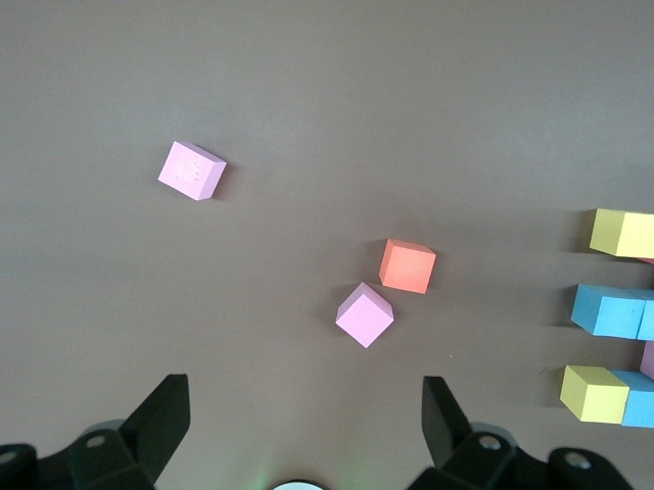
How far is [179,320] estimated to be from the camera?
656 mm

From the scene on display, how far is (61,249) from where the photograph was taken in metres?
0.640

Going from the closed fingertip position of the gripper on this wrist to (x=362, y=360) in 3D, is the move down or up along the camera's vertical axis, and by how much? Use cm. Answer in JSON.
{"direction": "down", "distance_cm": 12.2}

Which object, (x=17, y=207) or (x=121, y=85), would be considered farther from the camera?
(x=17, y=207)

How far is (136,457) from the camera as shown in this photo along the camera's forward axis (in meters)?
0.114

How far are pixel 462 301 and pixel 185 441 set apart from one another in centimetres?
54.0

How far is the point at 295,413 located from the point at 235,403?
0.347 ft

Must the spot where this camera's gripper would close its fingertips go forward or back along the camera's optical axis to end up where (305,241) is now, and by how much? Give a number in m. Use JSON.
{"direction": "forward", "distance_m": 0.456}

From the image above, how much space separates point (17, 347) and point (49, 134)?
37.2 centimetres

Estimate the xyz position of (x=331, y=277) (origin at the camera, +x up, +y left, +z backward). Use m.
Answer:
(-0.044, -0.002, -0.630)

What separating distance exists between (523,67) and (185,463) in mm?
852

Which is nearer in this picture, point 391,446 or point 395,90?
point 395,90

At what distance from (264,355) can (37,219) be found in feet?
1.400

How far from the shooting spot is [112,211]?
0.624m

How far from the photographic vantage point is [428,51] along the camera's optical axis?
55.7 centimetres

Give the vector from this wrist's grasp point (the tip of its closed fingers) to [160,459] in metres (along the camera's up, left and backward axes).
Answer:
(-0.005, 0.044, 0.038)

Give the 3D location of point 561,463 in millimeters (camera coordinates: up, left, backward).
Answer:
(-52, -56, -95)

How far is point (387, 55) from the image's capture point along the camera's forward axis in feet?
1.839

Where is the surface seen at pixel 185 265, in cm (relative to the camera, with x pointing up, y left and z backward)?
(-2.7, 23.3, -63.7)

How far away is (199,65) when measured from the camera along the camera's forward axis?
1.886 ft

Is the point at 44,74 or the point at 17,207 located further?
the point at 17,207

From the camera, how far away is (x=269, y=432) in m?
0.690

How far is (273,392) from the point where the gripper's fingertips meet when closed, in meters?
0.548

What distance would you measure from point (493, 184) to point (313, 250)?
289mm

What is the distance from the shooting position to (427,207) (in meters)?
0.601
